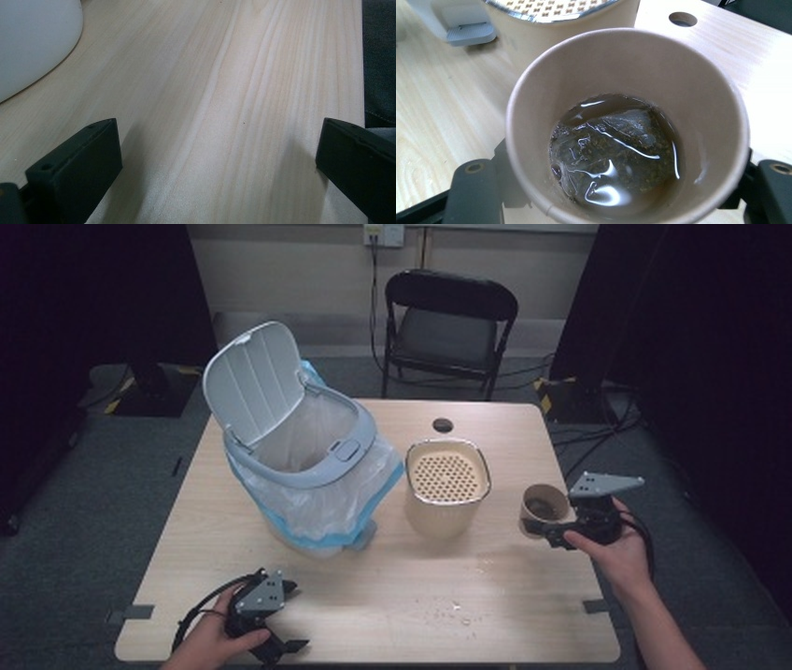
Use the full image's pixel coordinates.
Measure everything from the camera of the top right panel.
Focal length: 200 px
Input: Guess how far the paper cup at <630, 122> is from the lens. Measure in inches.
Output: 5 inches
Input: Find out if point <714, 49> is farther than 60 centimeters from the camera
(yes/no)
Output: no
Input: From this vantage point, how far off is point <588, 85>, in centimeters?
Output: 13 centimeters
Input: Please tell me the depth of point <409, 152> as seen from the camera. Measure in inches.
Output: 9 inches
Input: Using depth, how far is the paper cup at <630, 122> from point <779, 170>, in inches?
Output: 3 inches
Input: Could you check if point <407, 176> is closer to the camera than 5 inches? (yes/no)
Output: no
